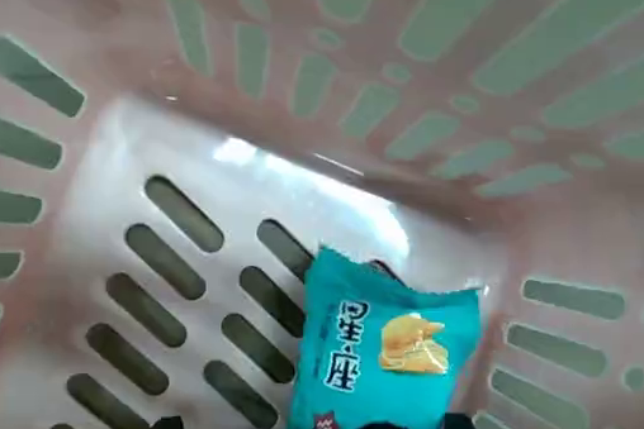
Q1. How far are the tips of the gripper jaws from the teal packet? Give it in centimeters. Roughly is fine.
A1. 2

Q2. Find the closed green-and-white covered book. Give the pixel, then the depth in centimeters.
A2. Not visible

